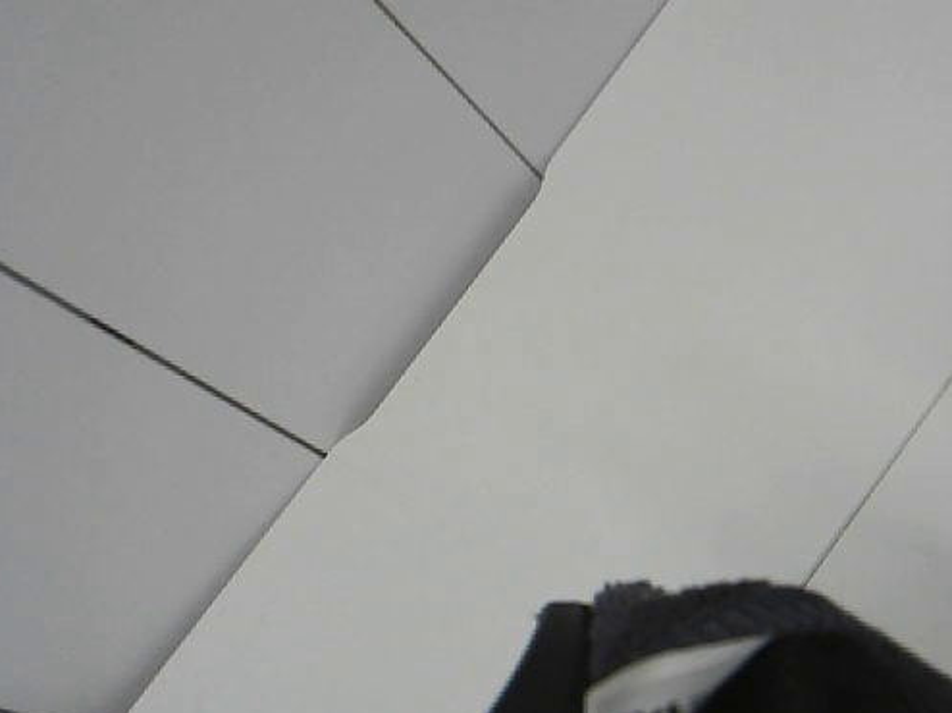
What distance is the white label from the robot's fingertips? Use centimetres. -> Roughly 3.1 cm.
